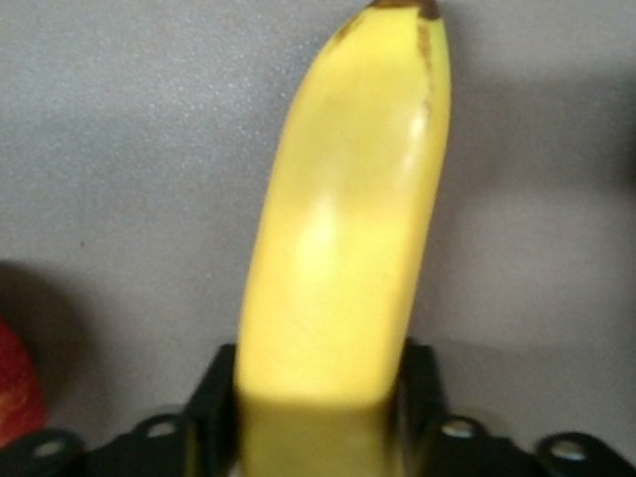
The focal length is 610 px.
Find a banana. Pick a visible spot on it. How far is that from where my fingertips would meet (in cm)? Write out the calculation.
Where the fingertips would meet: at (324, 401), depth ≈ 16.4 cm
Banana: at (346, 217), depth ≈ 12.2 cm
Forward = object depth − fingertip depth = 12.2 − 16.4 = -4.2 cm
Right of the fingertips ≈ 0.7 cm
Down from the fingertips ≈ -5.3 cm
Distance = √(forward² + right² + down²) = √((-4.2)² + 0.7² + (-5.3)²) = 6.8 cm
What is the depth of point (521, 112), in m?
0.15
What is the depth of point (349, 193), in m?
0.12
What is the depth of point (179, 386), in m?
0.17
